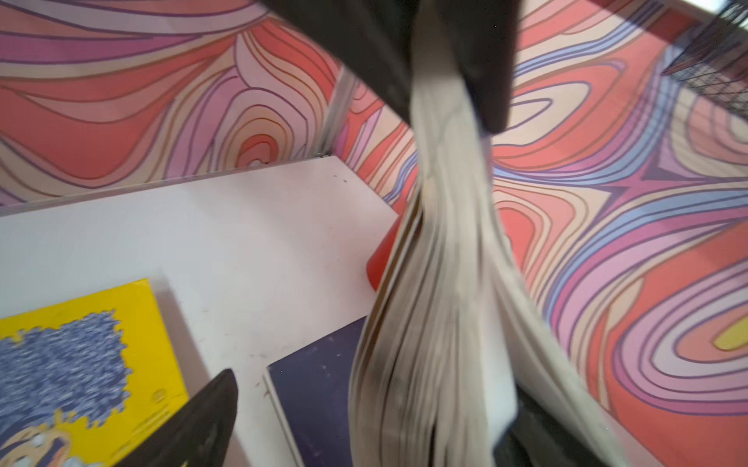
<question>A tight bounding box around the yellow book located at column 92, row 385 must grow to also include the navy book located at column 307, row 378. Which side edge has to be pushed outward, the left or right one? Answer in JSON.</question>
<answer>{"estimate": "right"}</answer>
<question>Suppose a depth-based mist overlay is applied to the picture. Which of the navy book located at column 307, row 378 or the yellow book located at column 92, row 385 would be hidden more by the mist? Answer in JSON.</question>
<answer>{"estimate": "the navy book"}</answer>
<question>Between the navy book located at column 307, row 378 and the yellow book located at column 92, row 385, which has the smaller pixel column number, counting from the image's left edge: the navy book located at column 307, row 378 or the yellow book located at column 92, row 385? Answer in JSON.</question>
<answer>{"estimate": "the yellow book"}</answer>
